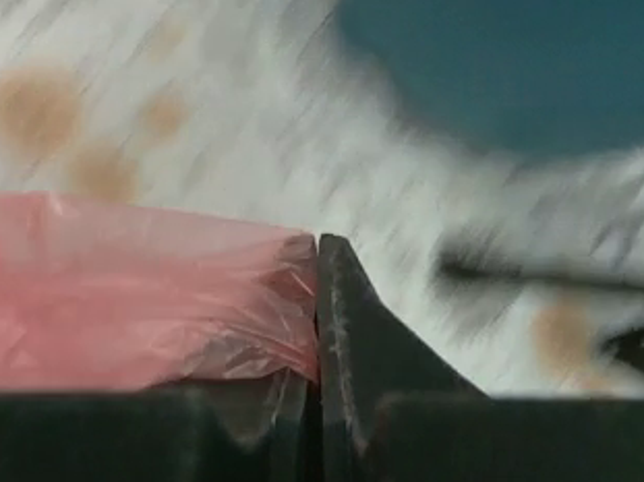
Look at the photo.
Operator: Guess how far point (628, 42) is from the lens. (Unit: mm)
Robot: 257 millimetres
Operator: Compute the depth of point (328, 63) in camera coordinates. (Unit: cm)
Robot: 40.1 centimetres
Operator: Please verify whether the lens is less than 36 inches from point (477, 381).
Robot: Yes
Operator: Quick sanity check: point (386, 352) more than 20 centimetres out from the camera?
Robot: No
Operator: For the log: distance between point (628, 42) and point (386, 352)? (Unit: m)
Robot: 0.203 metres
